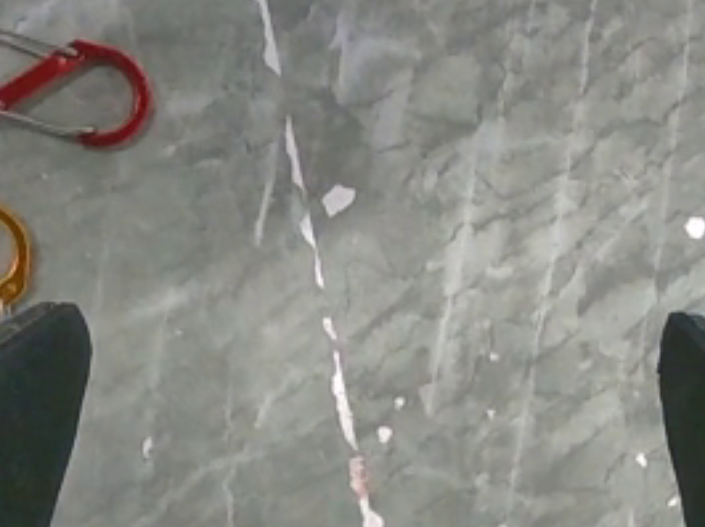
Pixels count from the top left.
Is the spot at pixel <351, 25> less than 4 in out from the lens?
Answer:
no
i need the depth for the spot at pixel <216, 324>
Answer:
9.7 in
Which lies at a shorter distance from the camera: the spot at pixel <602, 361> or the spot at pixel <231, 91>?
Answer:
the spot at pixel <231, 91>
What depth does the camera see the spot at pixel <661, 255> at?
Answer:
11.6 in
